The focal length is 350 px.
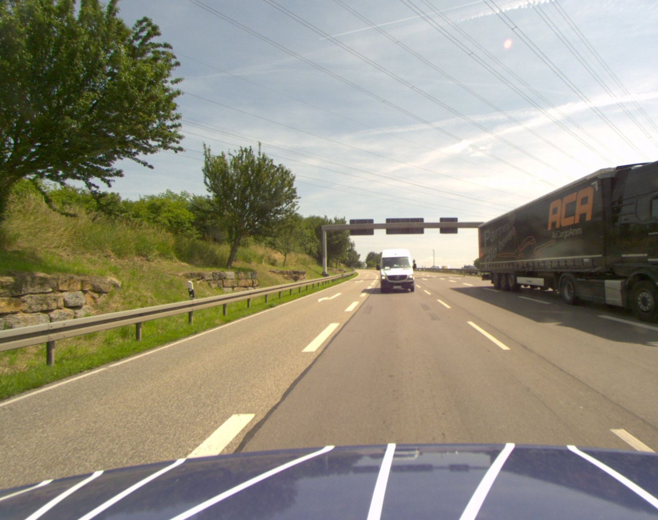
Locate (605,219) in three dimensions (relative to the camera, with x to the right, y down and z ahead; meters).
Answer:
(7.50, -1.10, 8.30)

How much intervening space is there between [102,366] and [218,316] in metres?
6.92

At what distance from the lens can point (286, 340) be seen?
861cm

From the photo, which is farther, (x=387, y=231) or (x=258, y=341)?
(x=387, y=231)

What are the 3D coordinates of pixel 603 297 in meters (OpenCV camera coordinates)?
(7.69, 1.06, 8.54)

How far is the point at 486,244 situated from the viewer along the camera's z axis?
20.0 metres

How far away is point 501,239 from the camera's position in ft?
54.9

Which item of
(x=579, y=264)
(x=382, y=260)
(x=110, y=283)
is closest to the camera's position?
(x=579, y=264)

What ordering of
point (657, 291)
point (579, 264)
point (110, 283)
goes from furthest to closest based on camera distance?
point (110, 283), point (579, 264), point (657, 291)

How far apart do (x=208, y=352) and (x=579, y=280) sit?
10731 mm

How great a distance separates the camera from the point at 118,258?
15.3 metres

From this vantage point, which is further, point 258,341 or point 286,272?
point 286,272

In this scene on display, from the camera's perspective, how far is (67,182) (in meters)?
9.02

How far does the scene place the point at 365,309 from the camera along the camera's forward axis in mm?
13471

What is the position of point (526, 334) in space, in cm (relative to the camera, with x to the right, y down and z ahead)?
(452, 168, 725)

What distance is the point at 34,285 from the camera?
8.93 m

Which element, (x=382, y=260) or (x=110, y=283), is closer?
(x=110, y=283)

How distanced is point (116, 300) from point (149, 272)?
3775 mm

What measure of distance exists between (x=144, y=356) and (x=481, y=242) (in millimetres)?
19392

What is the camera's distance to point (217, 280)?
707 inches

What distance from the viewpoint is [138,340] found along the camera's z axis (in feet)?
33.0

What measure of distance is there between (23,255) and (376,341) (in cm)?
1033

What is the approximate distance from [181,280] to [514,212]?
1520cm
